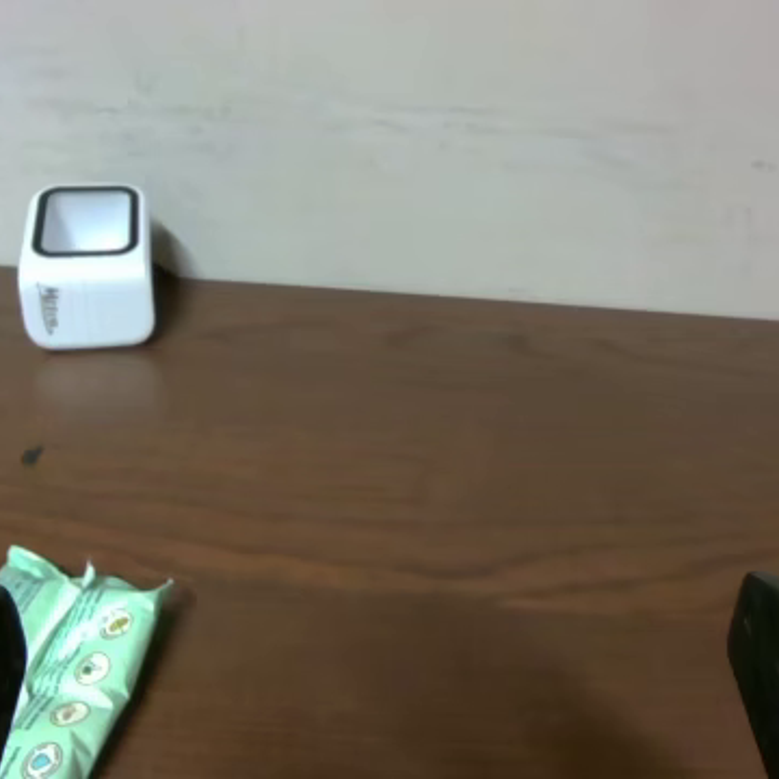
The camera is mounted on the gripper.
Question: Is the mint packet near (81,650) on the gripper's right or left side?
Answer: left

Question: What advance is still needed to bring the fingertips level with the mint packet near (81,650), in centimeters?
Answer: 12.2 centimeters

Question: Up or down from the gripper's aim in the wrist cam: how far to the mint packet near (81,650), in centimeters?
Answer: down 12.5 centimeters

